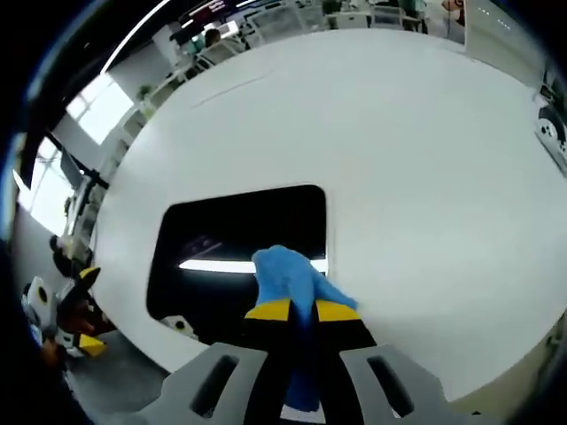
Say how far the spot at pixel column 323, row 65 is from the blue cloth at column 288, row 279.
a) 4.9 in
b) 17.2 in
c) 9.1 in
b)
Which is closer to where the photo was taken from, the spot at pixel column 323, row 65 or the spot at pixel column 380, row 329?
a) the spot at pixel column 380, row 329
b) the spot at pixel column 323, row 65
a)
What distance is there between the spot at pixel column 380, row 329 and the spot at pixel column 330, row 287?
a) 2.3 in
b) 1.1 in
a)
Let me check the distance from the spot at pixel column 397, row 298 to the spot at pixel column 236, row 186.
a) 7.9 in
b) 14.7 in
a)
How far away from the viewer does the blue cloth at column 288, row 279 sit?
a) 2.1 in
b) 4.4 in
b)
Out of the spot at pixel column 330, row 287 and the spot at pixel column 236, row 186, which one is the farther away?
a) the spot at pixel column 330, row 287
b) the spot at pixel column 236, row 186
b)
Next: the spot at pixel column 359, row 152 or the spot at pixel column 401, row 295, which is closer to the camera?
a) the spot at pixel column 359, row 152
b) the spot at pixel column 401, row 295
b)
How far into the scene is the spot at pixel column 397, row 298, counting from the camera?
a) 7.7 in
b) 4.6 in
b)
